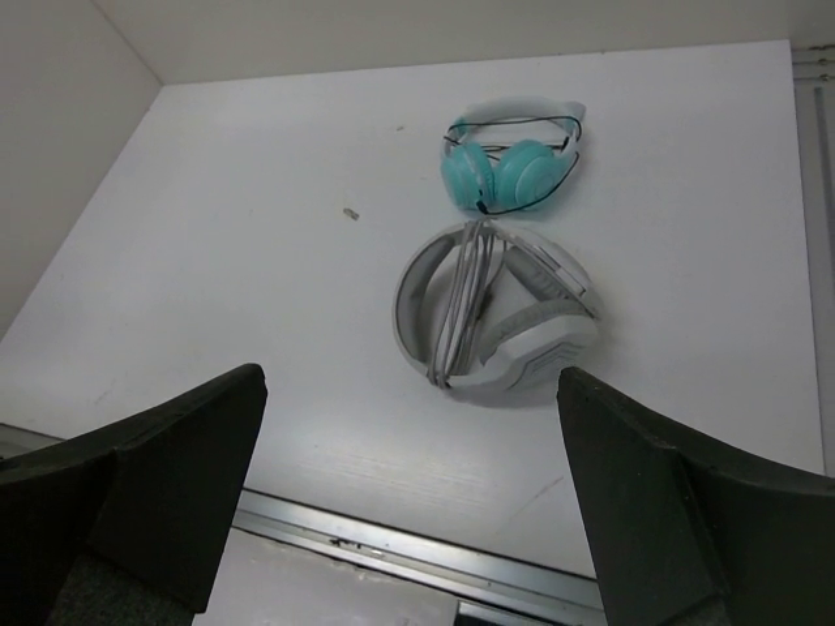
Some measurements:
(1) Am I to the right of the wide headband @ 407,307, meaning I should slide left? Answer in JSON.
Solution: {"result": true}
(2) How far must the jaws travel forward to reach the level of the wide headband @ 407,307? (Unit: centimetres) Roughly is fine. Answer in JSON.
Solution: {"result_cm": 30}
